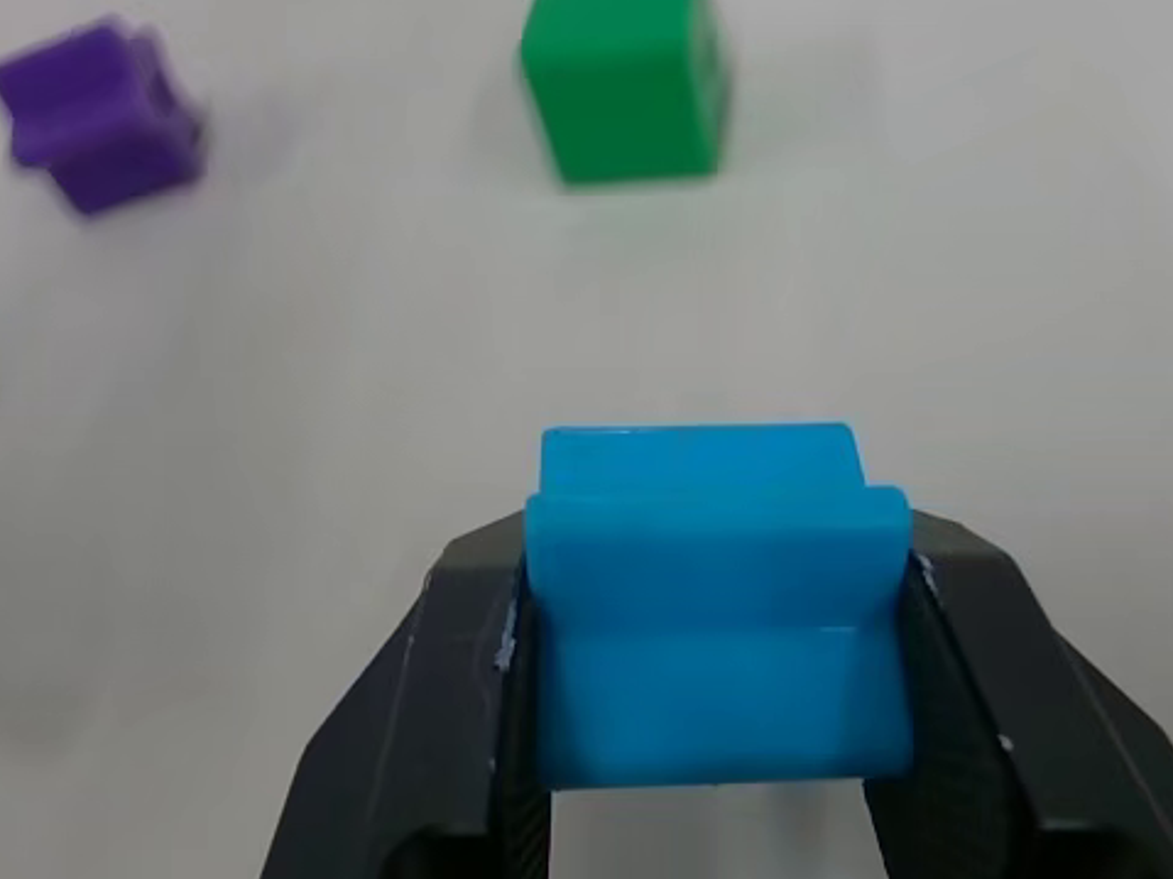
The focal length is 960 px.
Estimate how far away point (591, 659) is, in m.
0.077
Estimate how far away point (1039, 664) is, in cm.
6.5
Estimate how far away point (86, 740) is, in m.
0.130
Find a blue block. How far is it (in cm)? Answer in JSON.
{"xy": [718, 593], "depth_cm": 7.7}
